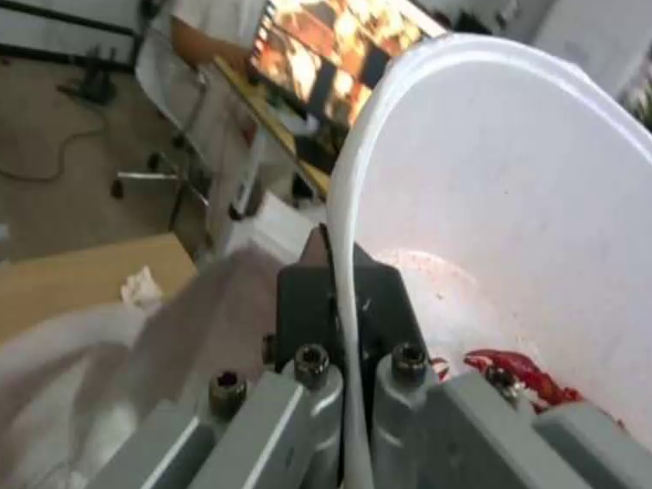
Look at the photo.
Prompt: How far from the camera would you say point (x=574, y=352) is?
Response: approx. 23.1 centimetres

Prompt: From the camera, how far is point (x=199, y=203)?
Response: approx. 223.8 centimetres

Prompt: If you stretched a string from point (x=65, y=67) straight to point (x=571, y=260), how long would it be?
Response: approx. 304.2 centimetres

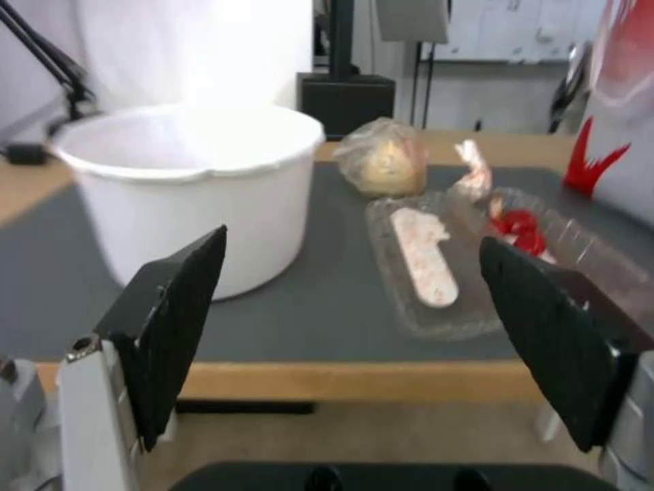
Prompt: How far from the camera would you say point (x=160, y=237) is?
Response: approx. 24.6 centimetres

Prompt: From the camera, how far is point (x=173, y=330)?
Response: approx. 8.9 centimetres

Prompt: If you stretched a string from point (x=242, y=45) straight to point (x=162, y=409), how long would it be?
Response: approx. 81.3 centimetres

